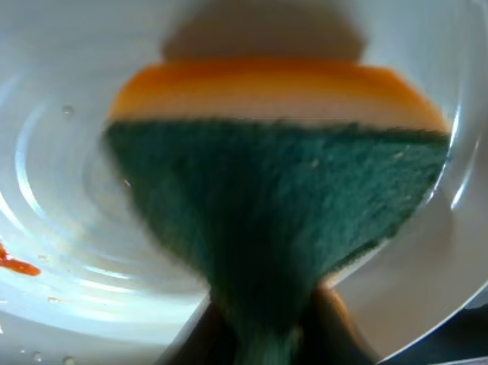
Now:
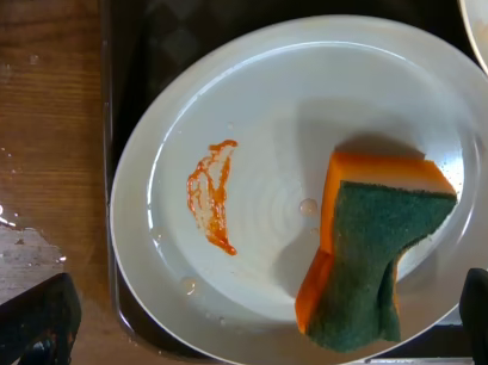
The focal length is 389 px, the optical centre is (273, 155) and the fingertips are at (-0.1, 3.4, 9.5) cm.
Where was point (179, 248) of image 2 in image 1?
out of view
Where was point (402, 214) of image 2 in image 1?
[292, 193]
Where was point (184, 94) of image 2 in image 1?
out of view
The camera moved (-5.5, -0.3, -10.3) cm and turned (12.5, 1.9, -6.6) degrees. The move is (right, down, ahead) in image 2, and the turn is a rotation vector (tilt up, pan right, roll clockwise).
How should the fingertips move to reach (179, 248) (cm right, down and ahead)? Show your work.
Same point in image 1: out of view, so can't triangulate
Depth by eye ≈ 19.4 cm
Right of the camera = (x - centre x) * depth / focal length = (179 - 273) * 19.4 / 389 = -4.7 cm
Down from the camera = (y - centre y) * depth / focal length = (248 - 155) * 19.4 / 389 = 4.6 cm
From the fingertips = (right, down, depth) - fingertips = (-4.7, 4.6, 19.4) - (-0.1, 3.4, 9.5) = (-4.6, 1.2, 9.9) cm
Is that point where the fingertips would close? no
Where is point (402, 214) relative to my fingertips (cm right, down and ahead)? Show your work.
Same point in image 1: (292, 193)
Lens distortion: small
Without the rotation = (292, 193) rotated by (-12.5, -1.9, 6.6) degrees = (270, 283)
Parallax in x = 270 - 402 = -132 px
Pixels from centre = 270 - 273 = -3 px
Depth = (focal length * move right - pixels from centre * move ahead) / parallax = (389 * (-5.5) - (-3) * (-10.3)) / (-132) = (-2139.5 - 30.9) / (-132) = -2170.4 / (-132) = 16.4 cm
Right of the camera = (x - centre x) * depth / focal length = (402 - 273) * 16.4 / 389 = 5.4 cm
Down from the camera = (y - centre y) * depth / focal length = (214 - 155) * 16.4 / 389 = 2.5 cm
From the fingertips = (right, down, depth) - fingertips = (5.4, 2.5, 16.4) - (-0.1, 3.4, 9.5) = (5.5, -0.9, 6.9) cm
Is that point where the fingertips would close? no
